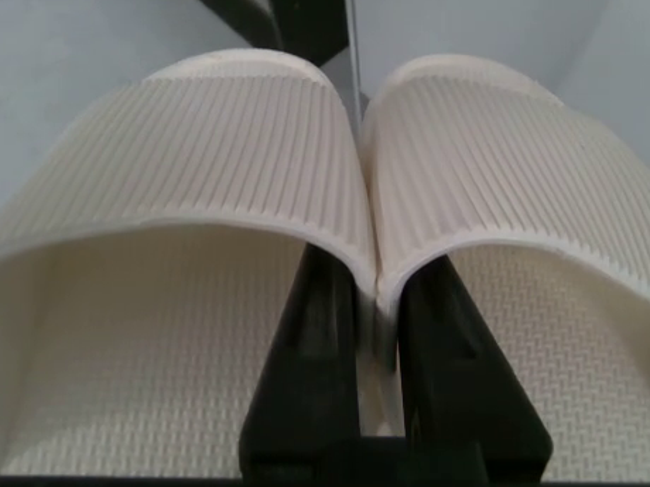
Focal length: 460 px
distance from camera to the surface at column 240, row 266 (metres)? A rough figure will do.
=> The camera is 0.15m from the surface at column 240, row 266.
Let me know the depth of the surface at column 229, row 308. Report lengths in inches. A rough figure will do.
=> The depth is 6in.
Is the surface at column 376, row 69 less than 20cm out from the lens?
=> no
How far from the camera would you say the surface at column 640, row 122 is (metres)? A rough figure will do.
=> Its depth is about 0.35m.
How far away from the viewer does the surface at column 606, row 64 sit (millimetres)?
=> Somewhere near 336mm.
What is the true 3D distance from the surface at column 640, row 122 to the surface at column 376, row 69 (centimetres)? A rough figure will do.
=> About 33cm apart.
